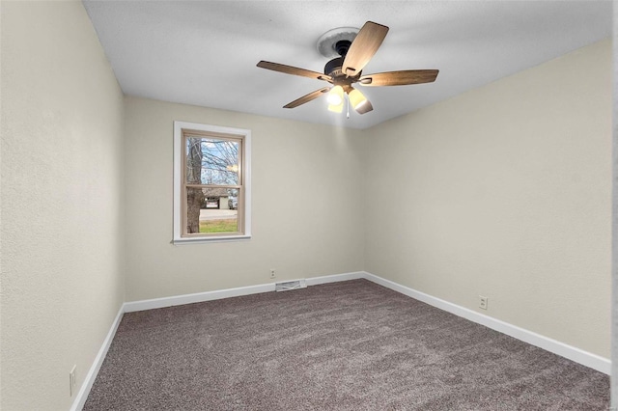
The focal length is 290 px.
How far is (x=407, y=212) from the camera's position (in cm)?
406

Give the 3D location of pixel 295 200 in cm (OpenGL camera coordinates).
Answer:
(-19, 8, -439)

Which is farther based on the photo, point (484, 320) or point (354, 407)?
point (484, 320)

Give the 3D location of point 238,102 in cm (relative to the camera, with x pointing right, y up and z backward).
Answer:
(-86, 125, -358)

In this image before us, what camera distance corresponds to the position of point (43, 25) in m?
1.29

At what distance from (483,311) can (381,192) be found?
6.79 ft

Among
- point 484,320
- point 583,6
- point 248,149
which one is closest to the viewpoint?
point 583,6

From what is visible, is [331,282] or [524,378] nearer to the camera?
[524,378]

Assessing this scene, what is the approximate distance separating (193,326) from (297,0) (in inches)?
117

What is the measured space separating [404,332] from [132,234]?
3.17 m

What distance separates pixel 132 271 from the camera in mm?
3432

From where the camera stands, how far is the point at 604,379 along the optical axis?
2.12 meters

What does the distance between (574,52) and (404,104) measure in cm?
160

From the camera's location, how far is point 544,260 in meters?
2.56

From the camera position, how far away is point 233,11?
74.2 inches

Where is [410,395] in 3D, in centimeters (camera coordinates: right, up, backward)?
(68, -126, -196)

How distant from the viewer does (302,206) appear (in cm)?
444

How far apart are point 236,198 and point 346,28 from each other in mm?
2674

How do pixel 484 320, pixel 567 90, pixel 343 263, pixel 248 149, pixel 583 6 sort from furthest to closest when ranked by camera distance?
pixel 343 263
pixel 248 149
pixel 484 320
pixel 567 90
pixel 583 6

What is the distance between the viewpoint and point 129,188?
3412mm

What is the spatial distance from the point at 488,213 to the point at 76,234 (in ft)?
11.3

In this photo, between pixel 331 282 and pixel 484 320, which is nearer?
pixel 484 320

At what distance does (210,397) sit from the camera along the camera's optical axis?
1922 mm
